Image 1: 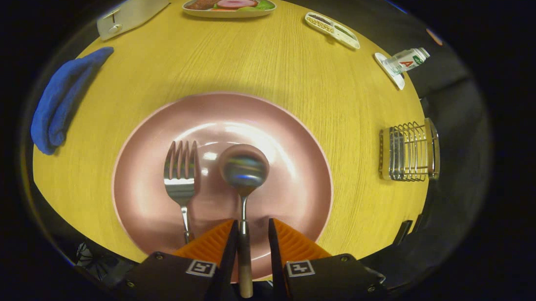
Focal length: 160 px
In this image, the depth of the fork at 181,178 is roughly 4.5 inches.
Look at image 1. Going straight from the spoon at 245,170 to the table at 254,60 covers 6.6 inches.
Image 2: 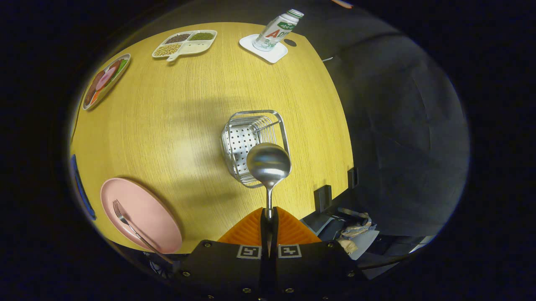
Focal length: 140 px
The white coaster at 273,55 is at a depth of 11.3 inches.
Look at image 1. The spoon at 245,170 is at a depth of 4.8 inches.
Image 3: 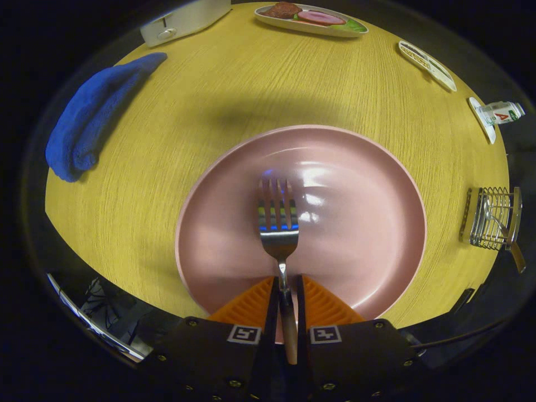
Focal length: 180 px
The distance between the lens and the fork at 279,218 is 4.7 inches.
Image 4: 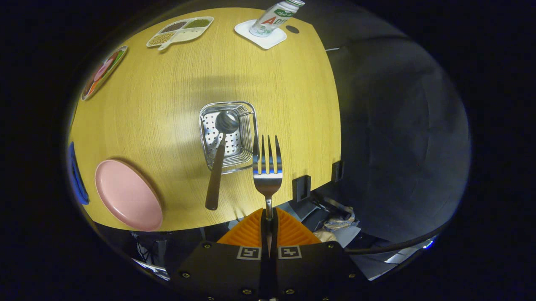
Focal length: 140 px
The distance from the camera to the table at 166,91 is 7.7 inches.
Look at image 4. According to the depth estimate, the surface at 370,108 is 21.8 inches from the camera.
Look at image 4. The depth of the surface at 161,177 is 8.6 inches.
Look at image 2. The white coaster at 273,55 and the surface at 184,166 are 15.4 inches apart.
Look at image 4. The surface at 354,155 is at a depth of 29.8 inches.
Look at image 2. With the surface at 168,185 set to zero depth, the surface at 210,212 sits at 1.4 inches.
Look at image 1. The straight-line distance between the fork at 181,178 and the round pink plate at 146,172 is 1.7 inches.
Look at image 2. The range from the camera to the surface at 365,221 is 29.9 inches.
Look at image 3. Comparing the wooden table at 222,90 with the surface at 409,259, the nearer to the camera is the surface at 409,259.
